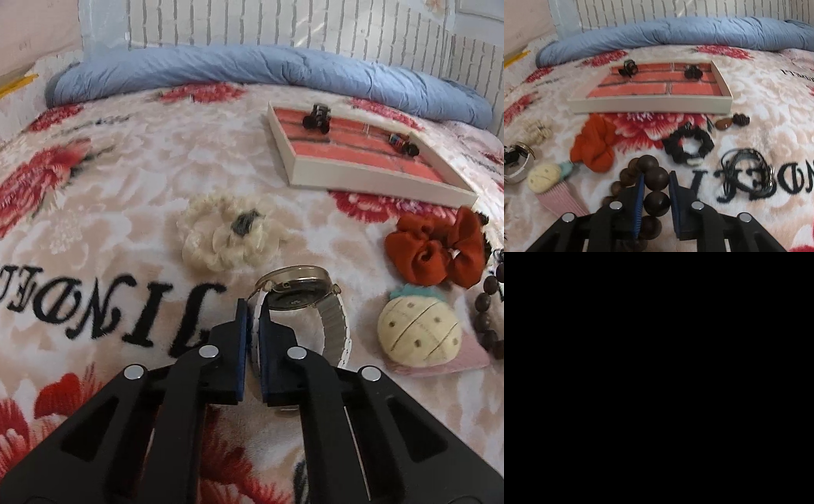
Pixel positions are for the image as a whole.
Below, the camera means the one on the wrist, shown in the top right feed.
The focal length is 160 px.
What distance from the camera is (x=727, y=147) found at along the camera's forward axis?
0.210 metres

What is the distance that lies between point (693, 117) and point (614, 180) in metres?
0.171

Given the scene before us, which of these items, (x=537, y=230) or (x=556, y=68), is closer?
(x=537, y=230)

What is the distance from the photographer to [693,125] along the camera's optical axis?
259 mm

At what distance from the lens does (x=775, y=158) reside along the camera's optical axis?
174 mm

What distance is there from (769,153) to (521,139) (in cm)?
49.3

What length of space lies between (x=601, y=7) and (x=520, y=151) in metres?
1.317

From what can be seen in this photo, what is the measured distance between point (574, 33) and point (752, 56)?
1.406m

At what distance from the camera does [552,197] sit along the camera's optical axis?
5.60 inches

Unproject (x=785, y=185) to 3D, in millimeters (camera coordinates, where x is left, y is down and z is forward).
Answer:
(-157, 71, 138)

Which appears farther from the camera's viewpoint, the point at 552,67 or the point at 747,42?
the point at 552,67

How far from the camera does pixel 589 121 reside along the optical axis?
168 mm

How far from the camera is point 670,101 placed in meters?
0.268

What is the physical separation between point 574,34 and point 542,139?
1.334 metres

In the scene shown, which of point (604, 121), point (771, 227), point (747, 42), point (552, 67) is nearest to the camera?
point (771, 227)

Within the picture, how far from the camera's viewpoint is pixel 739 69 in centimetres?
41.2

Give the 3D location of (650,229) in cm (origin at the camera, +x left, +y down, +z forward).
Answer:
(0.5, 6.5, 8.5)

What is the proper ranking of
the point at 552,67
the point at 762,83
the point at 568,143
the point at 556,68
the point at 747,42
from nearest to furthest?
1. the point at 568,143
2. the point at 762,83
3. the point at 747,42
4. the point at 556,68
5. the point at 552,67

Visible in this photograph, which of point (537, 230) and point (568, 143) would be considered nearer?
point (537, 230)

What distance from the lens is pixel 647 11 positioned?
0.995m

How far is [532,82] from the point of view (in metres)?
0.720

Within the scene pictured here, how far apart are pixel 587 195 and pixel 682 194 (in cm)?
13.6

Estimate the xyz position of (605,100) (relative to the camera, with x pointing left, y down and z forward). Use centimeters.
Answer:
(9.9, -4.9, 28.2)
